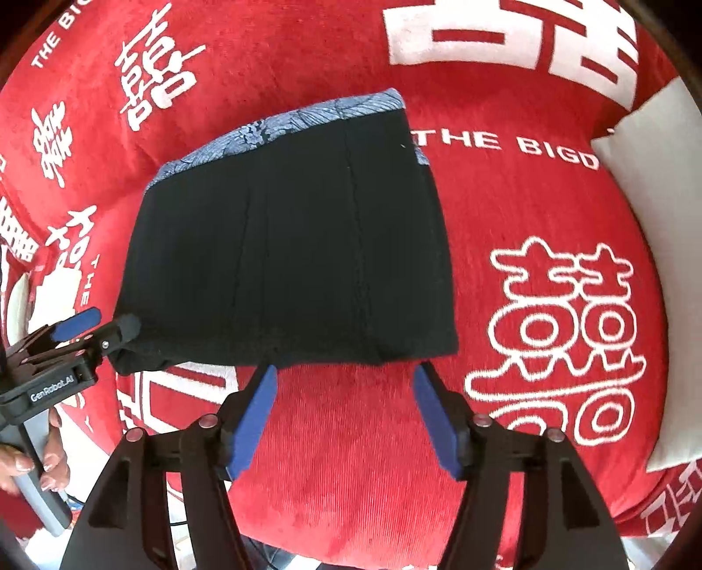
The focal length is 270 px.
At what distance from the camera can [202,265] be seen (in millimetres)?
169

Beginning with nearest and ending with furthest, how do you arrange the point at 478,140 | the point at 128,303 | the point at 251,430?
the point at 251,430
the point at 128,303
the point at 478,140

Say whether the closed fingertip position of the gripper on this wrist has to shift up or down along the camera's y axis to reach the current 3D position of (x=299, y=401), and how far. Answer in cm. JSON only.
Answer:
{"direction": "down", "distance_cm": 4.5}

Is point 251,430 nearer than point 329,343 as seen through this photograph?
Yes

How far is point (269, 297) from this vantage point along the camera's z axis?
0.497ft

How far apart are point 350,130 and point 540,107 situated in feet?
0.813

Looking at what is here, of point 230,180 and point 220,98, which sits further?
point 220,98

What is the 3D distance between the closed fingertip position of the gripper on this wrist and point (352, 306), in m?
0.034

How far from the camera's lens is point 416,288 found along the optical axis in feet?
0.450

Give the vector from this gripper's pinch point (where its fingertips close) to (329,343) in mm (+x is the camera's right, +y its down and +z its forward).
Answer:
(-9, -12, 12)

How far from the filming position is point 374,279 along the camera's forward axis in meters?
0.141

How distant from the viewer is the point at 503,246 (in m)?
0.189

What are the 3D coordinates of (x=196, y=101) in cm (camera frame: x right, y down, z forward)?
(-17.8, -23.6, 22.3)

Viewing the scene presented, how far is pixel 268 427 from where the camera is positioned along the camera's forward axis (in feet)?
0.660

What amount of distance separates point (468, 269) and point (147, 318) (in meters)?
0.253

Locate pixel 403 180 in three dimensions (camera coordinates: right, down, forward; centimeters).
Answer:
(3.5, -7.1, 14.9)

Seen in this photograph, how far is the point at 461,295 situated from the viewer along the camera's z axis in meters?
0.188

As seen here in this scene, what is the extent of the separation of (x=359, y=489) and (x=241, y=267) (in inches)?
7.36

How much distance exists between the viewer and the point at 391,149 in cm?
15.3

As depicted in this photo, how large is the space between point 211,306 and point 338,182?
11.3 cm

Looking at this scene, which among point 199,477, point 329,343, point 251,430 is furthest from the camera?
point 329,343

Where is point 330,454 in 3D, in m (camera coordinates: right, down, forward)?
(-0.012, 0.121, 0.185)

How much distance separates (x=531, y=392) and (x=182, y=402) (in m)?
0.317

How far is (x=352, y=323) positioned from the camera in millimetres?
139

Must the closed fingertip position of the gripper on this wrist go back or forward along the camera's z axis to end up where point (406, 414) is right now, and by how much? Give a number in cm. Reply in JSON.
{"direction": "forward", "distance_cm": 4.9}
